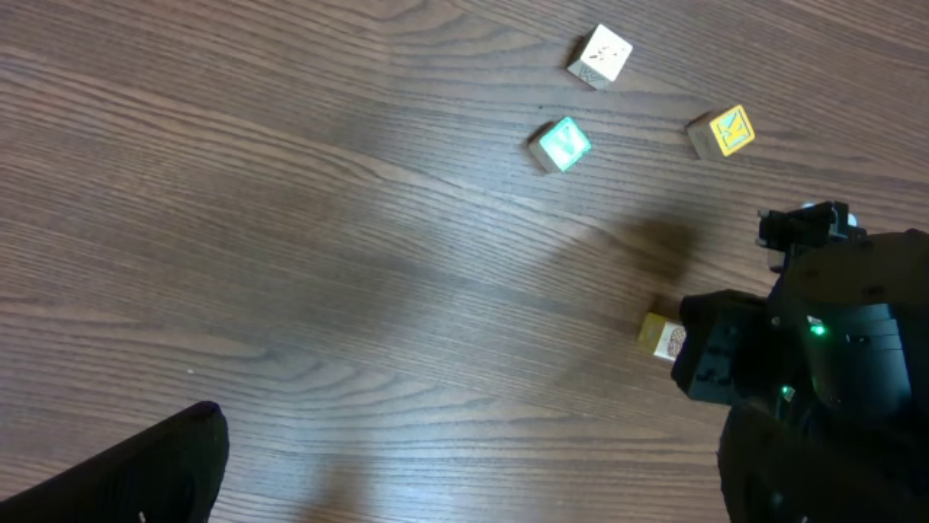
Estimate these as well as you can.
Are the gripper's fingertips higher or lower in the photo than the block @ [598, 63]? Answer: lower
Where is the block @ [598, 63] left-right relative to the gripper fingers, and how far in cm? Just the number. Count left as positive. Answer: -9.5
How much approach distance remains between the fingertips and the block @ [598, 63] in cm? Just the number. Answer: 29.5
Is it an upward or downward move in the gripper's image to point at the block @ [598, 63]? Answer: up
